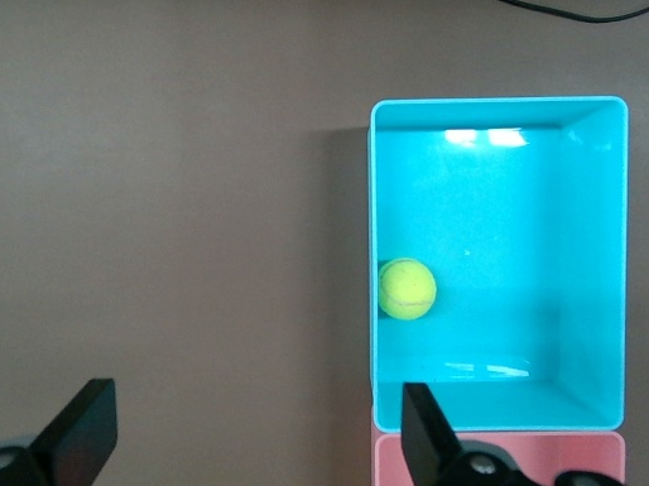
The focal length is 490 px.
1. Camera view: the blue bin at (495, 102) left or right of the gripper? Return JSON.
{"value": "right"}
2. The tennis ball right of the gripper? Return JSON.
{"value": true}
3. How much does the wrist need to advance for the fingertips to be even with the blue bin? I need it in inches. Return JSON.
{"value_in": 12.0}
